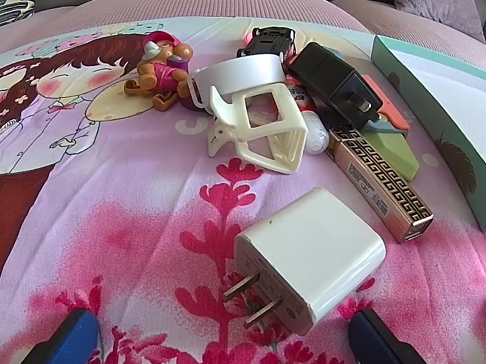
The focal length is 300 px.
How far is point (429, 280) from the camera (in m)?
0.111
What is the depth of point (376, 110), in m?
0.155
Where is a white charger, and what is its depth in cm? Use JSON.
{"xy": [313, 252], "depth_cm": 9.6}
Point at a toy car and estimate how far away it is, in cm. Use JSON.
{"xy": [272, 39], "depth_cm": 20.7}
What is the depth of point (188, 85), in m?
0.172
